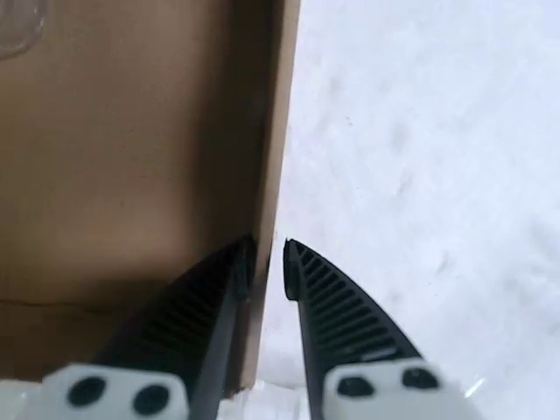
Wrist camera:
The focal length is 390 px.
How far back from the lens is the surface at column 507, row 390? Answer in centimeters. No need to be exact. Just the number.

19

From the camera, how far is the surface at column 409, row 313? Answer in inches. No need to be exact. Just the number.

7

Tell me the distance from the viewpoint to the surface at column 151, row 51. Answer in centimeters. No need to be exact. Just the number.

17

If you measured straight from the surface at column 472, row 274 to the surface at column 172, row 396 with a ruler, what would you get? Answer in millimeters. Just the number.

148

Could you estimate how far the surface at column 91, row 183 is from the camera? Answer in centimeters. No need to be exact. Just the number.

17

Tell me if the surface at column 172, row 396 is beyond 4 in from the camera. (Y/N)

N

